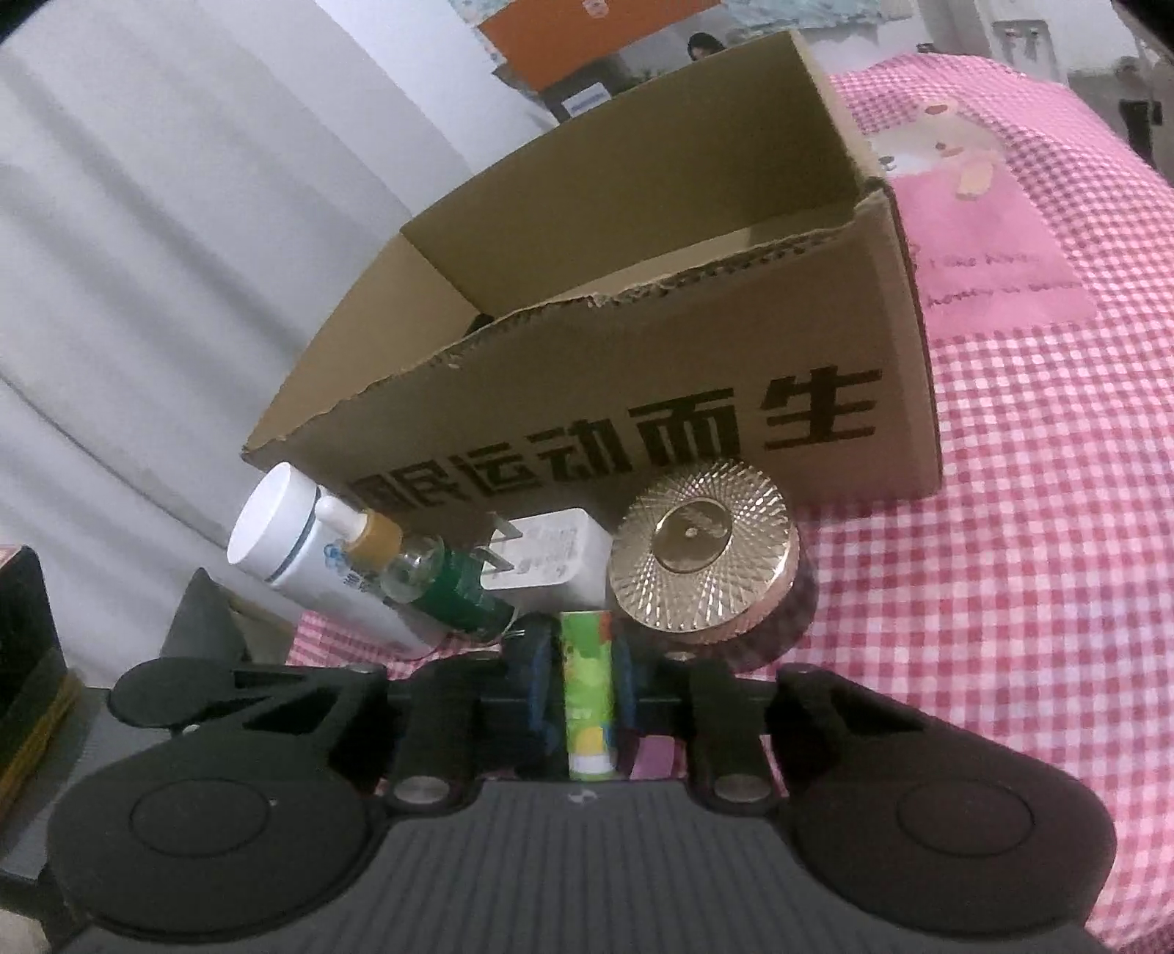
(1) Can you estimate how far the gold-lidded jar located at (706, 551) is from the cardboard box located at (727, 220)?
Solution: 23.8 cm
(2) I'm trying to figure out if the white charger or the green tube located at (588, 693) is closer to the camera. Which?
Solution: the green tube
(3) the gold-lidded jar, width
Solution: 5.6 cm
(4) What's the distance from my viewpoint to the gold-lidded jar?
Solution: 14.6 cm
